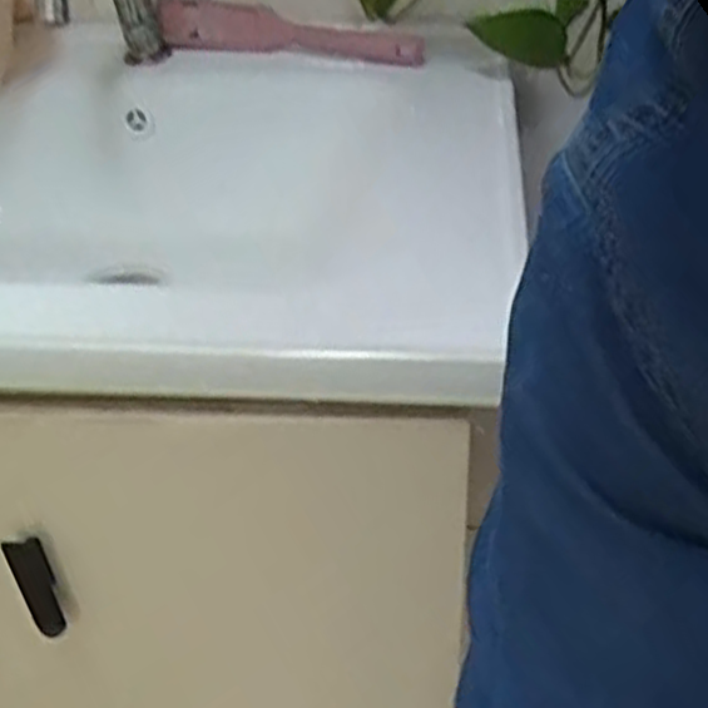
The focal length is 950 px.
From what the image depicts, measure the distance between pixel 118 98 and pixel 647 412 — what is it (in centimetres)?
61.6

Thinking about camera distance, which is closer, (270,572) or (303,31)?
(270,572)

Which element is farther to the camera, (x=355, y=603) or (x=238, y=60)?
(x=238, y=60)

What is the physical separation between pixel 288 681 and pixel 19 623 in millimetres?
205

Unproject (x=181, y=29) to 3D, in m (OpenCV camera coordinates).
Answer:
(-0.140, -0.262, 0.769)

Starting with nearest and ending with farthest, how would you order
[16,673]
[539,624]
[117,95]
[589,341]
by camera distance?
[589,341] < [539,624] < [16,673] < [117,95]

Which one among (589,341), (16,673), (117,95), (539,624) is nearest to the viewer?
(589,341)

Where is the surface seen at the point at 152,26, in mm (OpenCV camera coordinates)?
(-159, -258, 752)

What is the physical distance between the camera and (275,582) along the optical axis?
69.0 centimetres

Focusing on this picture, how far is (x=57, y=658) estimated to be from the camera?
0.665 m

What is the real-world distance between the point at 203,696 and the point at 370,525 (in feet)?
0.580

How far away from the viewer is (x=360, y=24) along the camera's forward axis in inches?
31.99

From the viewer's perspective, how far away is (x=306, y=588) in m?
0.706

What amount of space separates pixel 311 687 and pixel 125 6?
0.540 m

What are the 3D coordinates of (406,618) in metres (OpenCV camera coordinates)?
(0.042, 0.211, 0.749)

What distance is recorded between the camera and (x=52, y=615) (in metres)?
0.568

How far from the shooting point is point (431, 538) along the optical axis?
2.468ft

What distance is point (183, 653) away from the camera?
0.671 metres

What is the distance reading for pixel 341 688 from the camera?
28.75 inches

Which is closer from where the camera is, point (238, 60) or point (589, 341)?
point (589, 341)

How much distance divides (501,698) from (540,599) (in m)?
0.051

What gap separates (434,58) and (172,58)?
0.702ft

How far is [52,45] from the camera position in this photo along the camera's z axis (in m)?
0.844
